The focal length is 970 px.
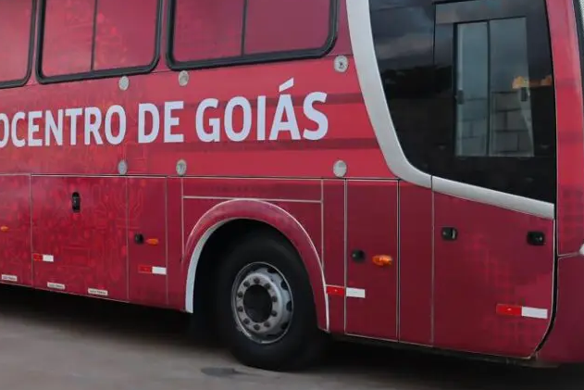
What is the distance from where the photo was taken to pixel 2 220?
9.26 m

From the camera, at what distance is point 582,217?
5.58m

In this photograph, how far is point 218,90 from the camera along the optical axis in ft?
23.9

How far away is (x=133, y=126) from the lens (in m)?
7.93

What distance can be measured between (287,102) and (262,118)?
260 millimetres

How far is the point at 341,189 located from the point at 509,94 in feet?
4.43

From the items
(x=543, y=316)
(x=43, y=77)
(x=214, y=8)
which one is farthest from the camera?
(x=43, y=77)

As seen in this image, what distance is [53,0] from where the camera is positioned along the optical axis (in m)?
8.74

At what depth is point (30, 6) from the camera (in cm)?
897

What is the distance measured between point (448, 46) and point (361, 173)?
1023 millimetres

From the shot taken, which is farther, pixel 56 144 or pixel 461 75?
pixel 56 144

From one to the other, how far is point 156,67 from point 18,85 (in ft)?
6.64

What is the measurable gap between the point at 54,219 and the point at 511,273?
450 cm

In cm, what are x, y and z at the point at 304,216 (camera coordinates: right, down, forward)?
(9, 15, 680)

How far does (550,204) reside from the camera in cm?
568

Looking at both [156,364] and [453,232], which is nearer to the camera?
[453,232]

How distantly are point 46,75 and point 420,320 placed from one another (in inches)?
172

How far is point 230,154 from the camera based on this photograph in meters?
7.22

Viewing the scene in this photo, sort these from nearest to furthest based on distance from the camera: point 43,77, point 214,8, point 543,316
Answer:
point 543,316 < point 214,8 < point 43,77

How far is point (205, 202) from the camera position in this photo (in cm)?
739

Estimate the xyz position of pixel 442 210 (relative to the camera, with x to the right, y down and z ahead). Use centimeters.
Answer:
(95, 10, 612)

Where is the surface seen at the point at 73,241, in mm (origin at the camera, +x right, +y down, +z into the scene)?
(-1935, 410, 8496)
